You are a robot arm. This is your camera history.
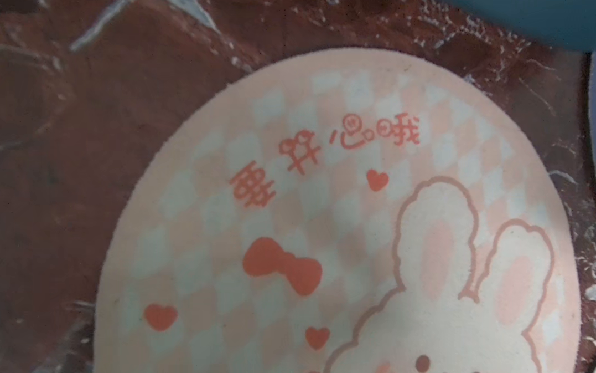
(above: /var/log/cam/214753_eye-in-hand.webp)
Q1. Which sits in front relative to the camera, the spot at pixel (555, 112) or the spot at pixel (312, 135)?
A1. the spot at pixel (312, 135)

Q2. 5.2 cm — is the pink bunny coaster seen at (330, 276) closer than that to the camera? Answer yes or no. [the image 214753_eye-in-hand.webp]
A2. no

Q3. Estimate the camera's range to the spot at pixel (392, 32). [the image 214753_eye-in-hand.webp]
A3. 13.5 cm

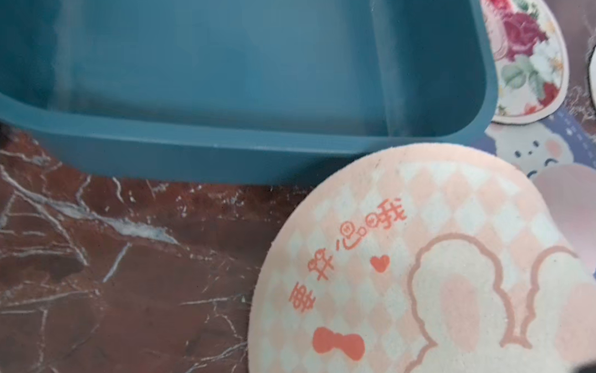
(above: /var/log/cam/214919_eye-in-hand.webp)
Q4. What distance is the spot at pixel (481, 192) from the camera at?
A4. 13.5 cm

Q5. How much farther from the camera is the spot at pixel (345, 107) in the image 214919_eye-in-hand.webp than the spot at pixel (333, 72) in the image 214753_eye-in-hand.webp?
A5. 12.7 cm

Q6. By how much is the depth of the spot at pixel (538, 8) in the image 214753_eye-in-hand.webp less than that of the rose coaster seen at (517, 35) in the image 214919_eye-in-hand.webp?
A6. 21.7 cm

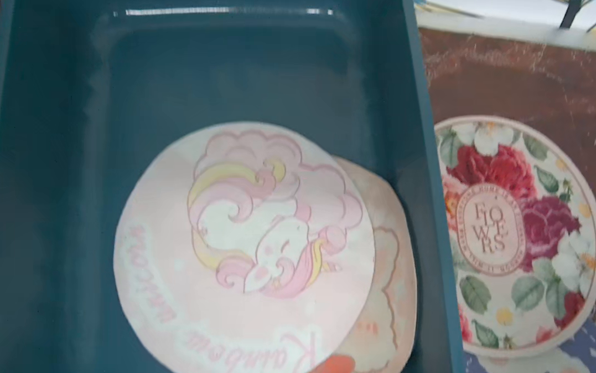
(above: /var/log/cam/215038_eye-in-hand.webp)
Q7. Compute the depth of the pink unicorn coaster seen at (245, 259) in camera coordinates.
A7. 25.9 cm

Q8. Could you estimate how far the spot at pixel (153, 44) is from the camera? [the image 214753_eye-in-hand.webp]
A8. 11.3 cm

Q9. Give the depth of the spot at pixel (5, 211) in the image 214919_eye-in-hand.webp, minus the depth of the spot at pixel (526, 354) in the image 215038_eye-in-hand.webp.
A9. -6.1 cm

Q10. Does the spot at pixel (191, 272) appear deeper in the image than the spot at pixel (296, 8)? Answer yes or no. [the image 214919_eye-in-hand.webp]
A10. no

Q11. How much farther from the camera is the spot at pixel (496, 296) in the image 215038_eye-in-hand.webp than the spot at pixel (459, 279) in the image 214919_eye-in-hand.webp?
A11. 13.1 cm

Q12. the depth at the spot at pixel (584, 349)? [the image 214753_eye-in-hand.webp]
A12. 15.0 cm

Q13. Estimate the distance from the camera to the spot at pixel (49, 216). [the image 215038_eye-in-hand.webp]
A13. 24.5 cm

